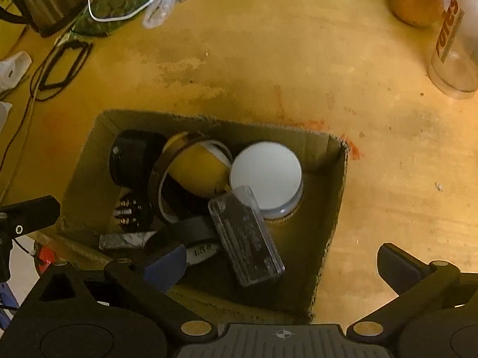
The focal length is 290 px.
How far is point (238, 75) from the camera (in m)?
0.342
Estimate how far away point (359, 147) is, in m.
0.293
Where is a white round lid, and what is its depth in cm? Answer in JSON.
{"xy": [266, 166], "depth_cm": 21.7}
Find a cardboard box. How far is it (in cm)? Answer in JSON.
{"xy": [277, 299], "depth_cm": 23.9}
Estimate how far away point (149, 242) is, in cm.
19.9
